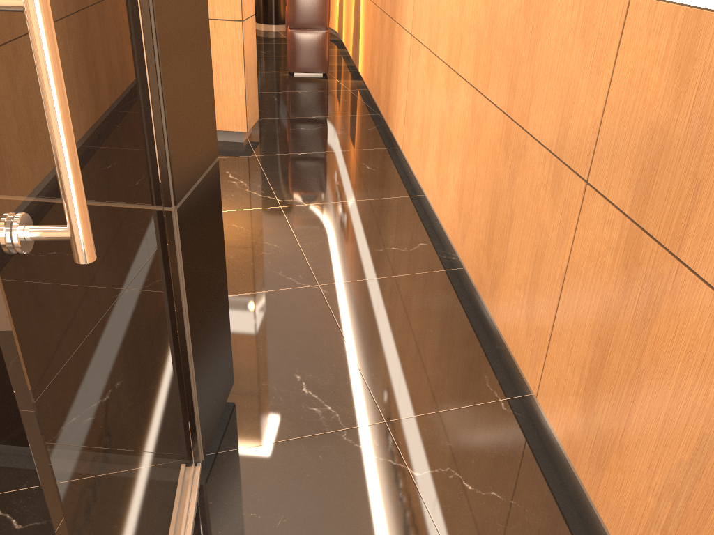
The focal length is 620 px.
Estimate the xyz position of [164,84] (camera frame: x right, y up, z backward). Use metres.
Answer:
(-0.44, 0.42, -1.42)

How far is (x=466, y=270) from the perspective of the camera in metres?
3.26

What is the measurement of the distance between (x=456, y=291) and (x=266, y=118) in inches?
128

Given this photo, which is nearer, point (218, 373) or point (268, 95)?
point (218, 373)

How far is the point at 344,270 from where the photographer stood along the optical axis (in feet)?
10.6

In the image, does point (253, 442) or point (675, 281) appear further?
point (253, 442)

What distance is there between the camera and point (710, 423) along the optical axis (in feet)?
4.33

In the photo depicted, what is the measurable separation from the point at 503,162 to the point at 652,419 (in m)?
1.30

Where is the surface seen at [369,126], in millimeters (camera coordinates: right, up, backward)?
(110, 1271, -5567)

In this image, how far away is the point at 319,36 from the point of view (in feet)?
23.3

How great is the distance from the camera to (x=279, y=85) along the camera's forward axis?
6.83m

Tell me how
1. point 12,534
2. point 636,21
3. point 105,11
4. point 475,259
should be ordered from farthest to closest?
point 475,259
point 12,534
point 636,21
point 105,11

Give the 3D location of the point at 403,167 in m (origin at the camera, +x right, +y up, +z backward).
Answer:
(0.35, 0.75, -4.65)

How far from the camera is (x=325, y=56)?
720 cm

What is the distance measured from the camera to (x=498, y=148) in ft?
8.49

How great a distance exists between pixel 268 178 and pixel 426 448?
2663 mm

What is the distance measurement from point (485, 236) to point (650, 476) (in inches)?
55.2

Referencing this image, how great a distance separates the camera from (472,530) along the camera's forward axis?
6.08 feet

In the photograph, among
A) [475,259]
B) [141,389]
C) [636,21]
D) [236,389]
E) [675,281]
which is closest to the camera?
[141,389]

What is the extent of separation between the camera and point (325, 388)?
2.39 meters

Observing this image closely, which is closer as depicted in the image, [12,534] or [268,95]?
[12,534]

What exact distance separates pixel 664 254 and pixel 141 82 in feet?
4.12

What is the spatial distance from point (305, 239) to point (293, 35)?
4.35m
